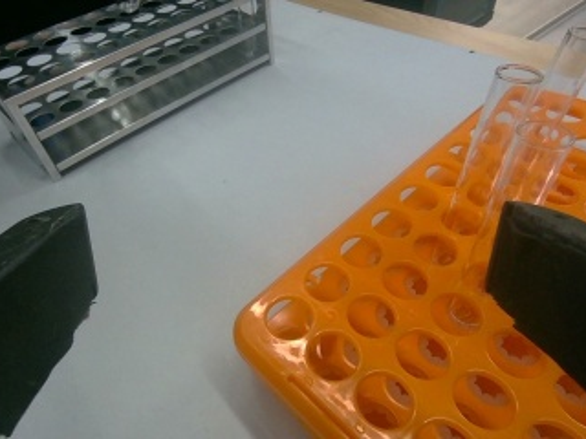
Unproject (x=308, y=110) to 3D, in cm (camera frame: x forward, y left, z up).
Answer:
(34.6, -1.3, 9.4)

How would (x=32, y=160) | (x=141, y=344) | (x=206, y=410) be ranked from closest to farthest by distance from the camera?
(x=206, y=410) → (x=141, y=344) → (x=32, y=160)

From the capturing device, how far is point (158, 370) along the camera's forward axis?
19.3 cm

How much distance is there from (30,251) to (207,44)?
32.9cm

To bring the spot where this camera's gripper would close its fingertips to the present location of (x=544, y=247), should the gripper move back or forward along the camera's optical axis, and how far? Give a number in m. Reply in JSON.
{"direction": "back", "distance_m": 0.039}

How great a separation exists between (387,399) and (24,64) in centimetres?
32.4

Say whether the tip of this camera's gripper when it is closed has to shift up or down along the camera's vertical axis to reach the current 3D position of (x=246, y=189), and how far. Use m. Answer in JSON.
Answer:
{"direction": "up", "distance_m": 0.028}

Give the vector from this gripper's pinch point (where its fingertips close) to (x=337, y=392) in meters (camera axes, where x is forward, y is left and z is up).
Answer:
(0.024, -0.015, -0.052)

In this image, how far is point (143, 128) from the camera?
341 mm

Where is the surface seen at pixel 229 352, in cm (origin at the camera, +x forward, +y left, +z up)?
(19.9, 3.2, -6.7)

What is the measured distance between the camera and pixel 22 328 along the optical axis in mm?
60

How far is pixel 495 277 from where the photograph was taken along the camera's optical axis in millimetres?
85

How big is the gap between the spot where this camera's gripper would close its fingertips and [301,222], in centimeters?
14.5

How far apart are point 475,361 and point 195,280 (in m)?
0.149

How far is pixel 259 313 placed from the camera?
0.159 meters

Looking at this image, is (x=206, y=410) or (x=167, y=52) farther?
(x=167, y=52)

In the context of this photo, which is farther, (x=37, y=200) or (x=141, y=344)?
(x=37, y=200)

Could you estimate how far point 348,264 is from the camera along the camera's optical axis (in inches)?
6.81

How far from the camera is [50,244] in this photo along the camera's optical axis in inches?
2.66

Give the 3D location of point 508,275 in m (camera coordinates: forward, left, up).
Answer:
(0.082, -0.042, -0.011)

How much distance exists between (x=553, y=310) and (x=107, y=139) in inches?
12.64

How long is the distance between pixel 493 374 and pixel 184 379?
5.24 inches

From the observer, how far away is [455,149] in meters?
0.225

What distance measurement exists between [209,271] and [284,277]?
7.8cm

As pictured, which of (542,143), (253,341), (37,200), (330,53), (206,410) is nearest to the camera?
(542,143)

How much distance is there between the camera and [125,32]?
0.309 metres

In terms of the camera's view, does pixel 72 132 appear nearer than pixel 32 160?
Yes
